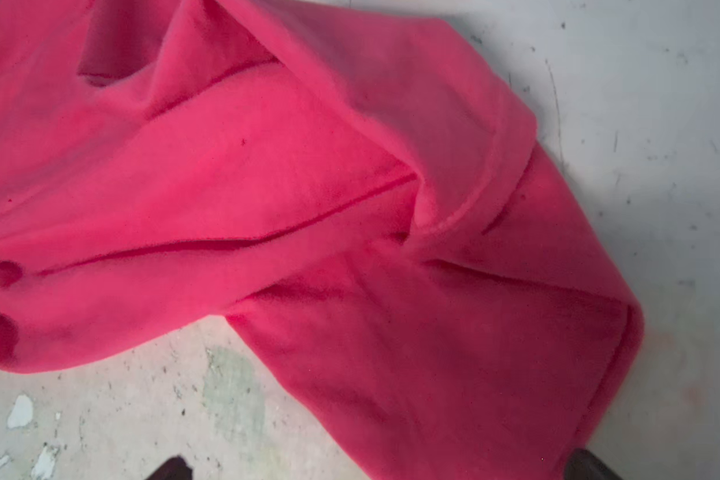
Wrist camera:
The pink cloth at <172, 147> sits 153 mm from the gripper's fingertips.
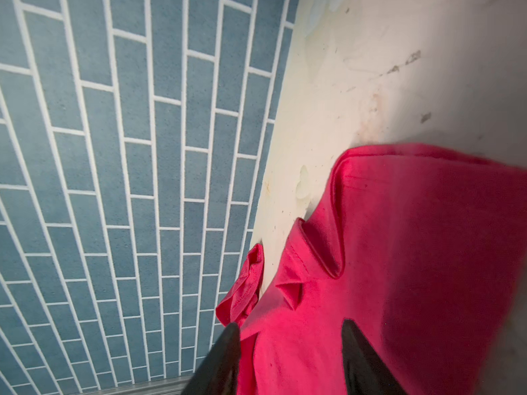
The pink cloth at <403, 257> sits 59 mm from the gripper's fingertips.
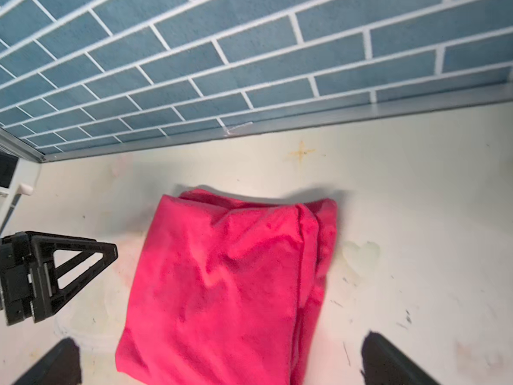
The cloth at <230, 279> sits 211 mm from the gripper's fingertips.
